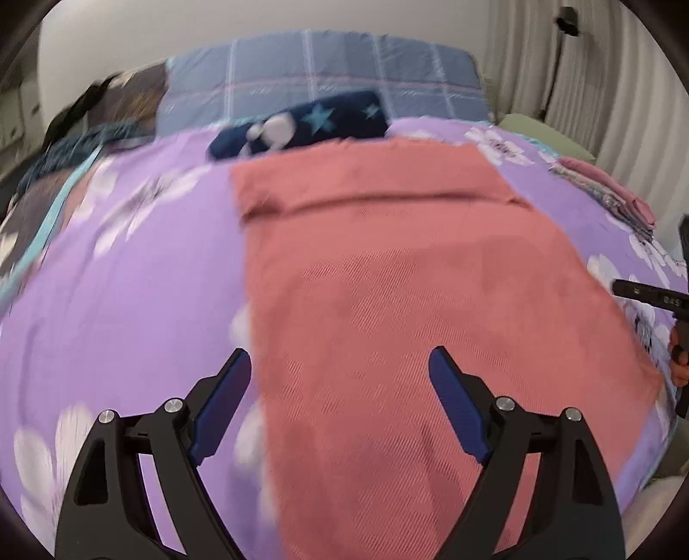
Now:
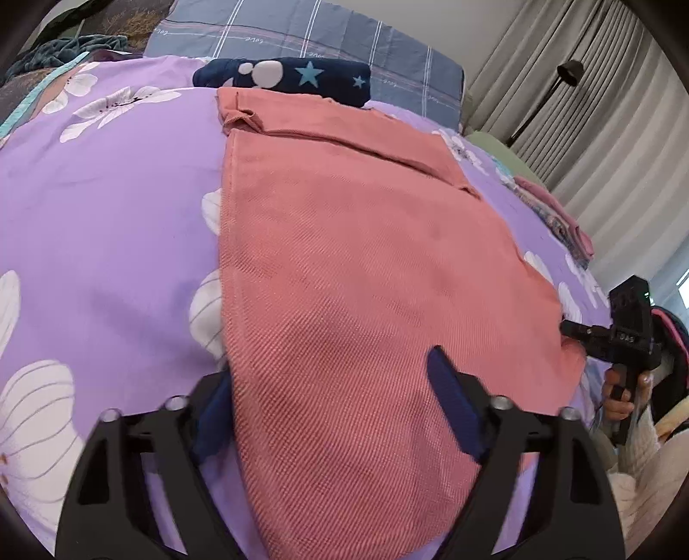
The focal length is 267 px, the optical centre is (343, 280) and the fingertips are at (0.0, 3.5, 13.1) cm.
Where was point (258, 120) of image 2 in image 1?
[275, 199]
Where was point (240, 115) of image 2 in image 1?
[254, 202]
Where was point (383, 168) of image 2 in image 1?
[419, 213]
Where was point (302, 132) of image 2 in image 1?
[324, 198]
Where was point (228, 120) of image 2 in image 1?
[243, 213]
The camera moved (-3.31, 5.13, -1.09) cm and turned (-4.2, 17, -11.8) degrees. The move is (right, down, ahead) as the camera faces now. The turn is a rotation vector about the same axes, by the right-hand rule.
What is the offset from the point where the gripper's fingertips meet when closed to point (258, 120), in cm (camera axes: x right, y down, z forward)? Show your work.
Match in image 1: (275, 199)
Lens distortion: too large to triangulate
Depth by eye ≈ 23.4 cm
Right of the camera ≈ -9.0 cm
Down from the camera ≈ -16.9 cm
Offset = (right, down, depth) − fingertips = (-9.0, -16.9, 23.4) − (0.0, 3.5, 13.1) = (-9.0, -20.4, 10.3) cm
If I closed now, would that point be between the fingertips? no
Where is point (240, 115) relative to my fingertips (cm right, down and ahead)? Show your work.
Match in image 1: (254, 202)
Lens distortion: too large to triangulate
Depth by eye ≈ 22.7 cm
Right of the camera ≈ -10.9 cm
Down from the camera ≈ -17.5 cm
Offset = (right, down, depth) − fingertips = (-10.9, -17.5, 22.7) − (0.0, 3.5, 13.1) = (-10.9, -21.0, 9.6) cm
If I closed now, would that point be between the fingertips? no
